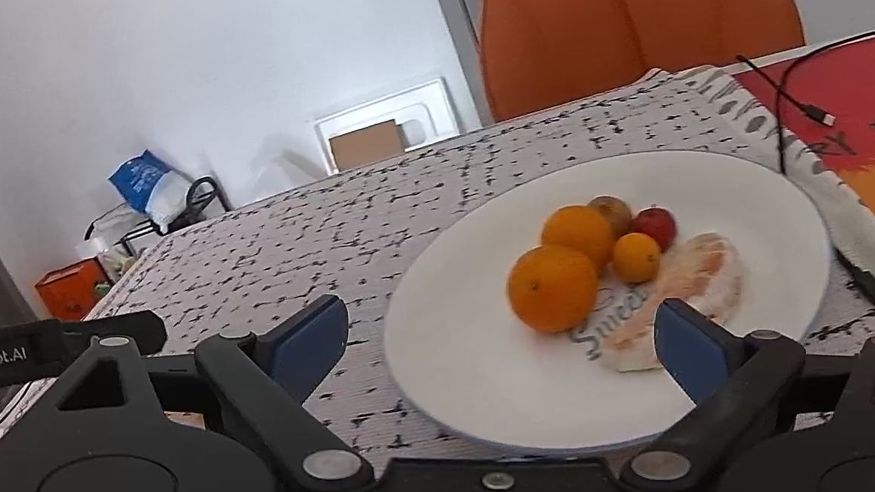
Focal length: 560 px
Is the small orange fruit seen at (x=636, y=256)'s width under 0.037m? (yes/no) Yes
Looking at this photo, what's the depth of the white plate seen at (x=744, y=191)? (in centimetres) About 27cm
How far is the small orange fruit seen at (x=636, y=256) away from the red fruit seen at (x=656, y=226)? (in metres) About 0.03m
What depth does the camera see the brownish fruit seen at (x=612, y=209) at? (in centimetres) About 29cm
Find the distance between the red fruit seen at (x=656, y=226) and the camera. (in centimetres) About 28cm
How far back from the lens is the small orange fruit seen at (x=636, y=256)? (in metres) About 0.26m
